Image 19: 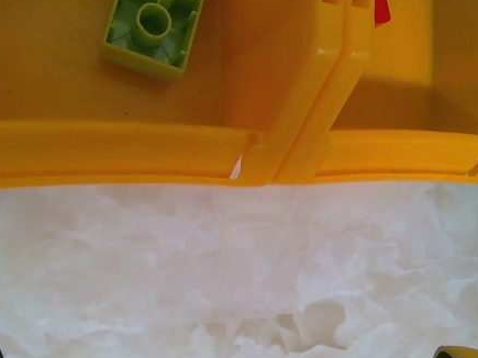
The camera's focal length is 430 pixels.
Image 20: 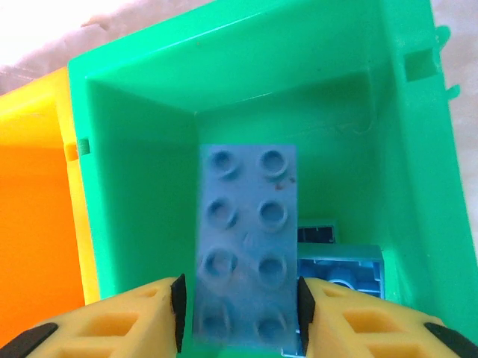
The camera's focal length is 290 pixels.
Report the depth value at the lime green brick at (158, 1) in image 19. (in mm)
166 mm
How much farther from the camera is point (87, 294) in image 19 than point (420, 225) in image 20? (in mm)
103 mm
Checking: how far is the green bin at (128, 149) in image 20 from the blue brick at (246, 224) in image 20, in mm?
67 mm
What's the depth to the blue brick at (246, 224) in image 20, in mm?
90 mm
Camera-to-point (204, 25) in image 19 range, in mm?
194 mm
